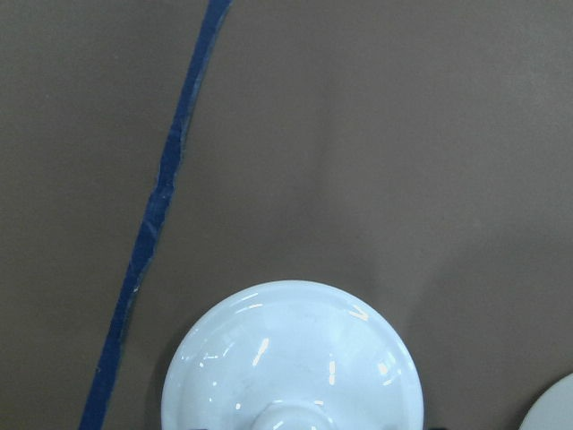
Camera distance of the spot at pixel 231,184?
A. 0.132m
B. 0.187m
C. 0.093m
B

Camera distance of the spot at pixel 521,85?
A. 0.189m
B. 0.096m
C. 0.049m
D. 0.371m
A

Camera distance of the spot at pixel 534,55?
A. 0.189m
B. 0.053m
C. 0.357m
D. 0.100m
A

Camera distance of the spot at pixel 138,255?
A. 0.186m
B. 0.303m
A

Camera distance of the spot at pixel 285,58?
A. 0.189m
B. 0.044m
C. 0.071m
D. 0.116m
A

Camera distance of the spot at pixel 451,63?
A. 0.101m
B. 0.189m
B

